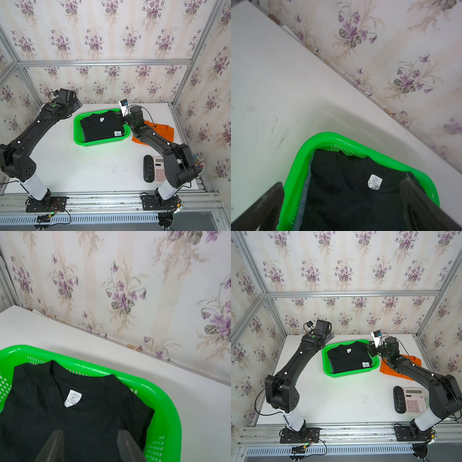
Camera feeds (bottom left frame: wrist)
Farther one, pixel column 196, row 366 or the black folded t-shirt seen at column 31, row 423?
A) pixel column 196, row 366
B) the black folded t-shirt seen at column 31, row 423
A) pixel column 196, row 366

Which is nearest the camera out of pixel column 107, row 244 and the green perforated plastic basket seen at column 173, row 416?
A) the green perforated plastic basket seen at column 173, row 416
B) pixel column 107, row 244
A) the green perforated plastic basket seen at column 173, row 416

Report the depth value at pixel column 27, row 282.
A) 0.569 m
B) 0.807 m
A) 0.569 m

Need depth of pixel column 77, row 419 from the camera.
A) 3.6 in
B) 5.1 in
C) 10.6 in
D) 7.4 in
C) 10.6 in

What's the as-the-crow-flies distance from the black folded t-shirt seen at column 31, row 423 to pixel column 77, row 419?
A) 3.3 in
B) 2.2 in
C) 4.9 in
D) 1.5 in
A) 3.3 in

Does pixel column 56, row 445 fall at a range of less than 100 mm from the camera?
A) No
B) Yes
B) Yes

